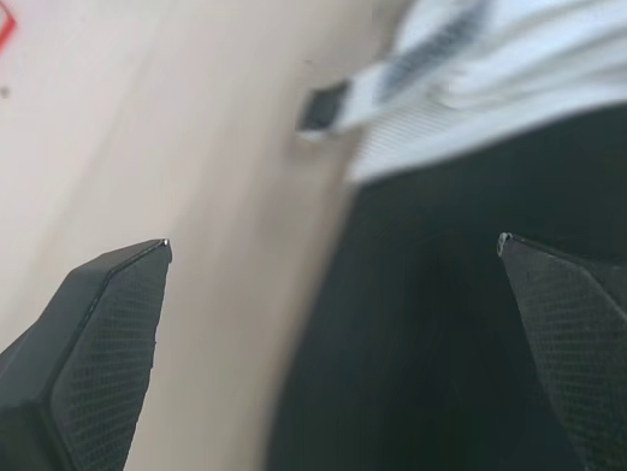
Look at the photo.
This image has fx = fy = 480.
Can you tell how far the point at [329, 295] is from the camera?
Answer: 154 millimeters
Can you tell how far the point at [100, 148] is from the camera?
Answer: 248 millimeters
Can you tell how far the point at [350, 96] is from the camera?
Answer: 179 millimeters
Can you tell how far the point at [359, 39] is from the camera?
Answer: 218 millimeters
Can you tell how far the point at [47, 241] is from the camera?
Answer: 225 millimeters
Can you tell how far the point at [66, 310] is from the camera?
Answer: 66 millimeters
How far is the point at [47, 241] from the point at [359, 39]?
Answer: 177 millimeters
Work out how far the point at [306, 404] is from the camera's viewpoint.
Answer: 140 millimeters
